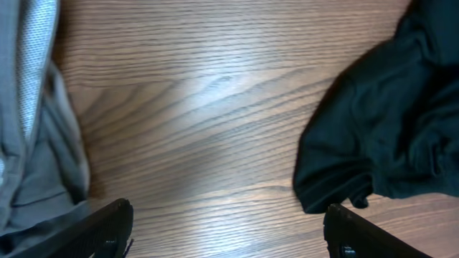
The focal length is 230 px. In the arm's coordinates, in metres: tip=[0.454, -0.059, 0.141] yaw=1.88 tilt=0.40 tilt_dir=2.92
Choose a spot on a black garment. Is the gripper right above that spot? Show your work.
Black garment: pixel (380, 139)
Where the gripper would land: (199, 146)
Gap right in the image ≈ 0.216 m
Gap up in the image ≈ 0.002 m
Image right, in the arm's axes = (cos(yaw), sin(yaw)) = (cos(1.88), sin(1.88)) = (-0.304, 0.953)
Image up, in the arm's axes = (-sin(yaw), cos(yaw)) = (-0.953, -0.304)
Move = gap right × image right + gap up × image up = 0.216 × (-0.304, 0.953) + 0.002 × (-0.953, -0.304) = (-0.068, 0.205) m
Target = tip + move = (0.454, -0.059) + (-0.068, 0.205) = (0.386, 0.146) m
Length of the move = √((-0.068)² + 0.205²) = 0.216 m
Lined up (within 0.02 m)? 0.216 ≥ 0.02, so no
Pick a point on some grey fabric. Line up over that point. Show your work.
Grey fabric: pixel (44, 163)
Where the gripper would land: (199, 146)
Gap right in the image ≈ -0.113 m
Gap up in the image ≈ 0.002 m
Image right, in the arm's axes = (cos(yaw), sin(yaw)) = (cos(1.88), sin(1.88)) = (-0.304, 0.953)
Image up, in the arm's axes = (-sin(yaw), cos(yaw)) = (-0.953, -0.304)
Move = gap right × image right + gap up × image up = -0.113 × (-0.304, 0.953) + 0.002 × (-0.953, -0.304) = (0.032, -0.108) m
Target = tip + move = (0.454, -0.059) + (0.032, -0.108) = (0.486, -0.167) m
Length of the move = √(0.032² + (-0.108)²) = 0.113 m
Lined up before moving (within 0.02 m)? 0.113 ≥ 0.02, so no
